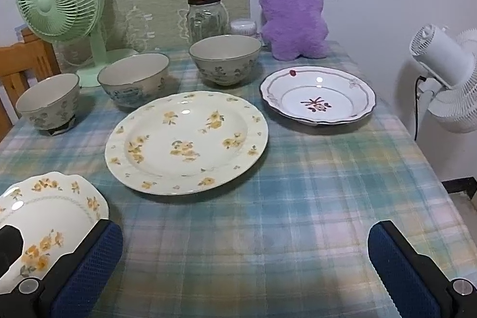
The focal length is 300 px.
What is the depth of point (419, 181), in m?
0.313
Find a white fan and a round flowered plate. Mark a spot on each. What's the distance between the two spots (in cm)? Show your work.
White fan: pixel (472, 67), depth ≈ 53.3 cm
Round flowered plate: pixel (183, 143), depth ≈ 38.9 cm
Difference across the image ≈ 64.2 cm
Depth difference = 53.3 - 38.9 = 14.4 cm
Distance = sqrt(difference across the image^2 + depth difference^2) = sqrt(64.2^2 + 14.4^2) = 65.8 cm
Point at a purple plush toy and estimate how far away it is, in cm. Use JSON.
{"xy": [296, 30], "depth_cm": 57.2}
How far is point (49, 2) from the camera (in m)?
0.415
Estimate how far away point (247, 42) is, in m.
0.529
